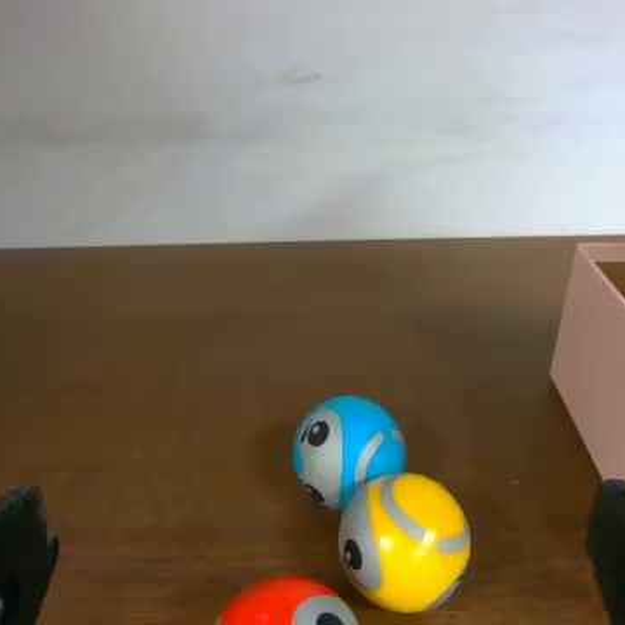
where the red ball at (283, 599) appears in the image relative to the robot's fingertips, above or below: below
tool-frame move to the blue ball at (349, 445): right: 12 mm, then down: 107 mm, then forward: 150 mm
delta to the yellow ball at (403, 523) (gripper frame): right: 32 mm, then down: 108 mm, then forward: 101 mm
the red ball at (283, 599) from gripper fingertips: 130 mm
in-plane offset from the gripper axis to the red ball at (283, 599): left: 15 mm, then down: 111 mm
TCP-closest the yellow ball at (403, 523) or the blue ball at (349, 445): the yellow ball
